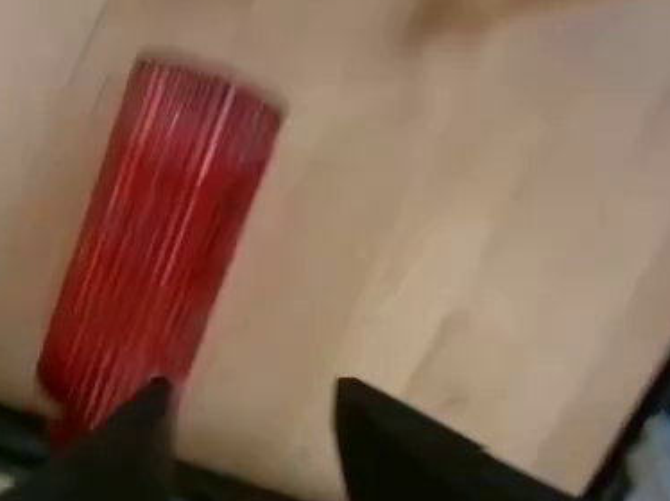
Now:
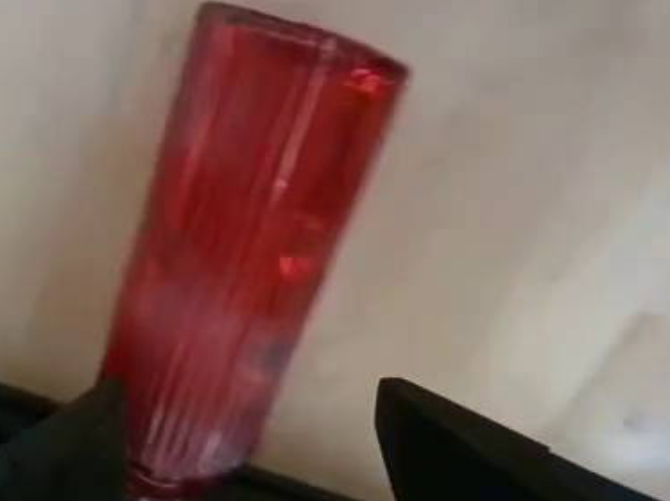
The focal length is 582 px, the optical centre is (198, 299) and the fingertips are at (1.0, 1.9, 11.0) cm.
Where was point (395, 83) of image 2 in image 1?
[276, 120]
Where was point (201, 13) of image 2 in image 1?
[139, 56]
